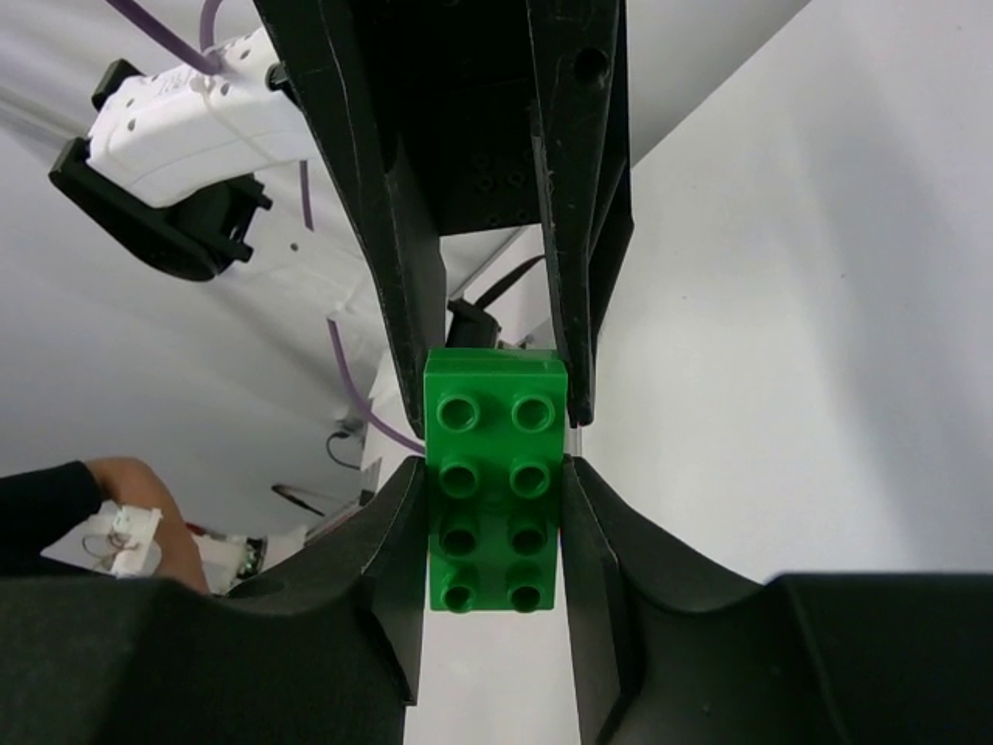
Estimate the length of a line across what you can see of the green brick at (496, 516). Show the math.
Real size ≈ 6.2 cm
Edges: (496, 351), (496, 609)
Size in pixels = 609 − 351 = 258 px
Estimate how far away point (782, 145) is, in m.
0.519
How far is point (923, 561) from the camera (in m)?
0.321
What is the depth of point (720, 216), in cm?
55.4
